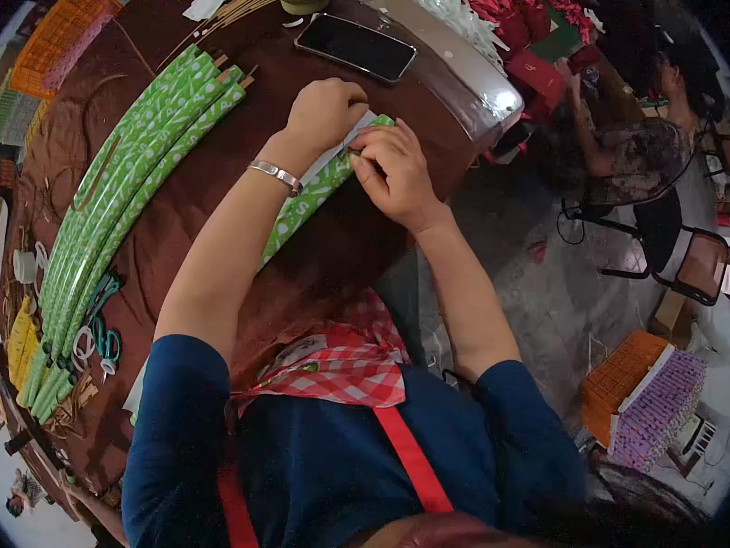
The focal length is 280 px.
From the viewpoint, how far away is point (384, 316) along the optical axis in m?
0.49

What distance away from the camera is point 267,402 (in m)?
0.21

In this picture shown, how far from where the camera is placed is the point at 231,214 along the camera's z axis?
0.22 m

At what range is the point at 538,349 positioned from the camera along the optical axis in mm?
1184

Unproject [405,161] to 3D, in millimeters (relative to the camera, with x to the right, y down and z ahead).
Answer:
(42, -114, 266)

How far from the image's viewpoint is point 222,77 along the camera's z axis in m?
0.27

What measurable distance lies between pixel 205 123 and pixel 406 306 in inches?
17.82

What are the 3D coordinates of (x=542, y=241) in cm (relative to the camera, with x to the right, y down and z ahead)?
(80.0, -14.9, 106.8)

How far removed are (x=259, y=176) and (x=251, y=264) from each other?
8.7 centimetres

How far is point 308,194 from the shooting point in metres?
0.31

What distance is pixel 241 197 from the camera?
0.23m

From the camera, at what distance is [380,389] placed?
0.24 m

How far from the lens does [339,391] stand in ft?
0.74

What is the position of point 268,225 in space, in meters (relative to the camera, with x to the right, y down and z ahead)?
(-0.097, -0.050, 0.269)
